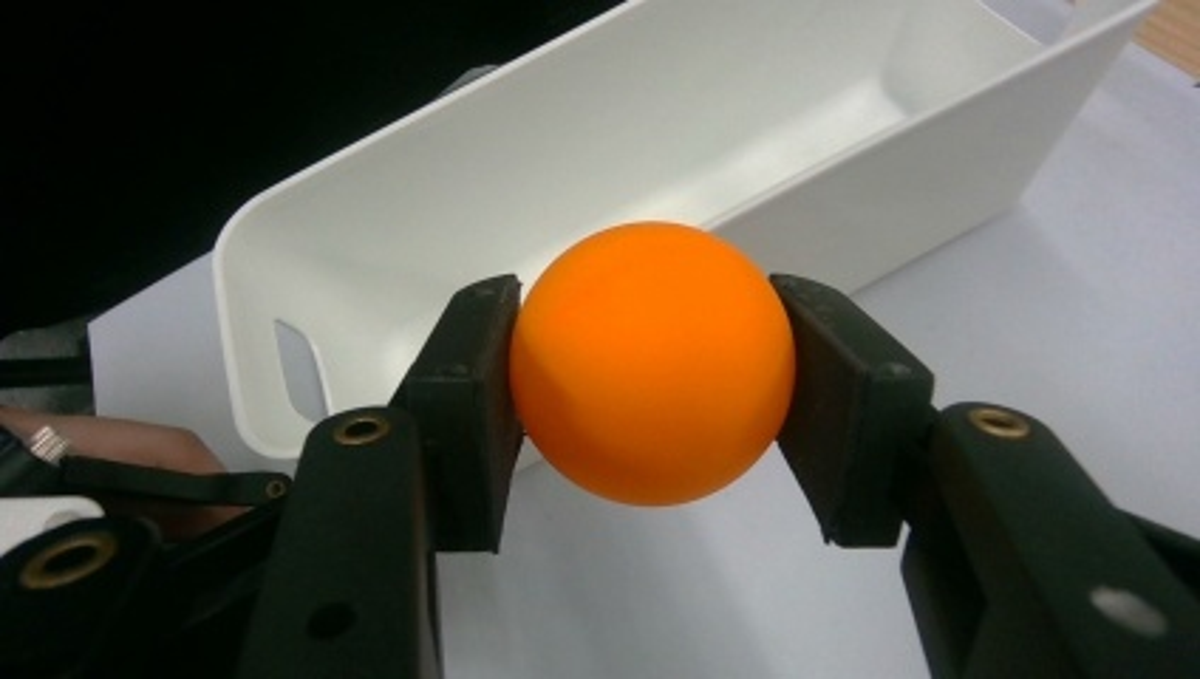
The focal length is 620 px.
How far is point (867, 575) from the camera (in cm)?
19.9
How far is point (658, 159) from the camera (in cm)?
26.4
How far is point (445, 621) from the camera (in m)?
0.224
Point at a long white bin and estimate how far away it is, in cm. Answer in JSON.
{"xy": [830, 128], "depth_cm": 27.7}
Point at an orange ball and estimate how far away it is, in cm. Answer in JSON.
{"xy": [646, 389], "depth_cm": 7.7}
